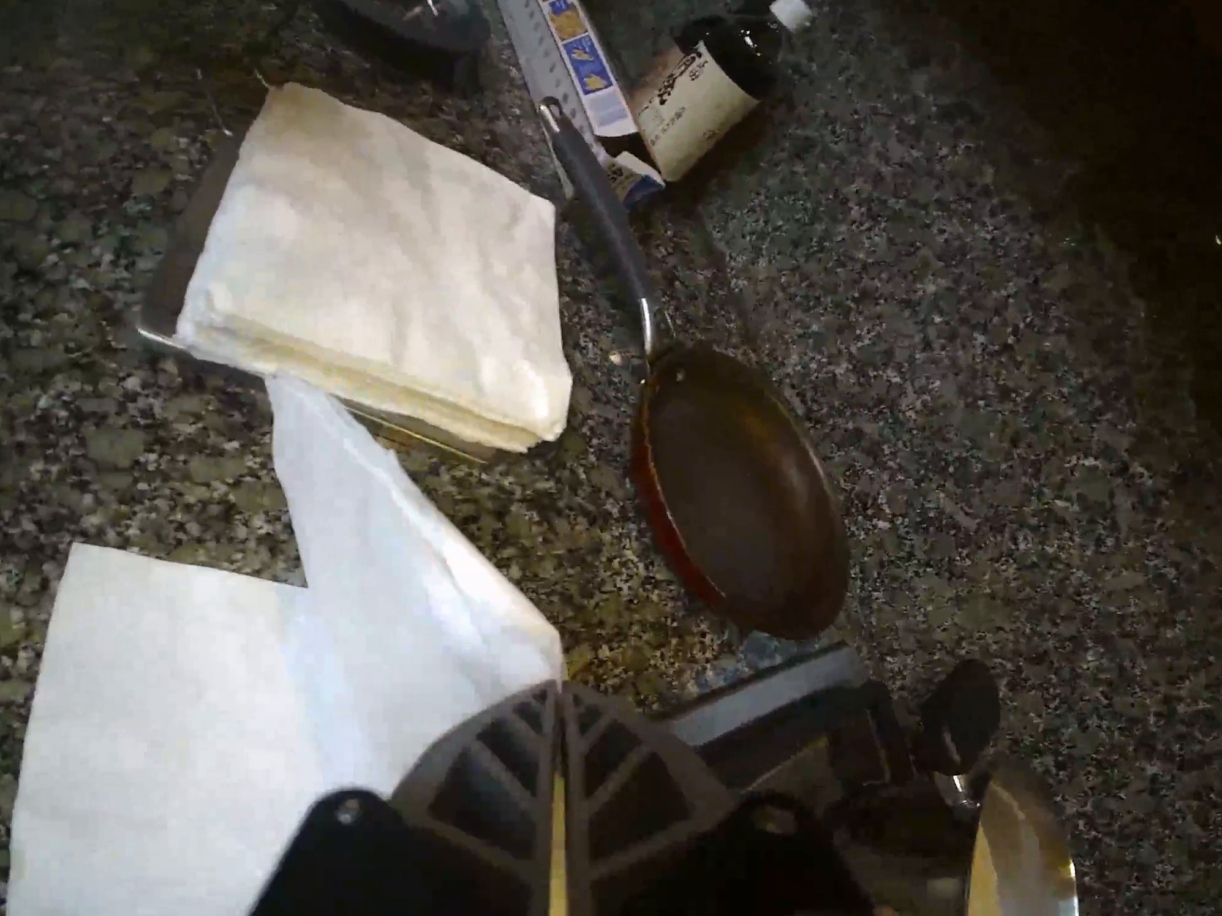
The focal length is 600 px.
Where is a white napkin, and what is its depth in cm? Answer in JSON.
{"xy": [370, 264], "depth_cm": 25.9}
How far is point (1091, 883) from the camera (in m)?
0.354
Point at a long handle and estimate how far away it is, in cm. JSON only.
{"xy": [588, 179], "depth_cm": 36.2}
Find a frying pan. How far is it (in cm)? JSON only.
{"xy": [729, 475], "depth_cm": 42.6}
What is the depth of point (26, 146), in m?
0.216
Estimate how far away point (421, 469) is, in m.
0.291
